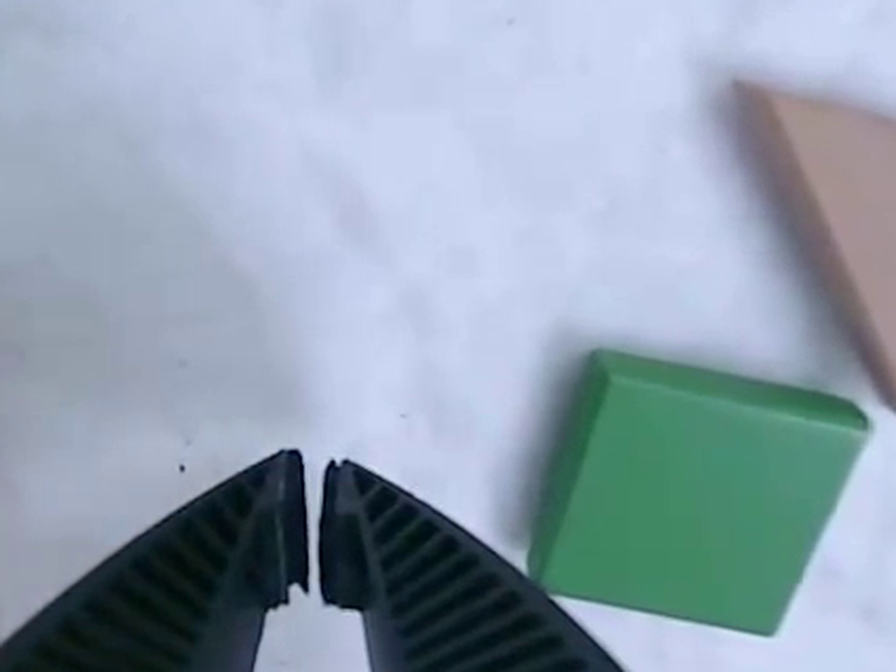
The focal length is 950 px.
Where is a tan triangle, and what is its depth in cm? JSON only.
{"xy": [890, 220], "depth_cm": 11.4}
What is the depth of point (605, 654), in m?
0.090
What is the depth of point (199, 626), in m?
0.094
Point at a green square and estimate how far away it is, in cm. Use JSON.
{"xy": [694, 489], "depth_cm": 12.6}
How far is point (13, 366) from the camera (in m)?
0.133
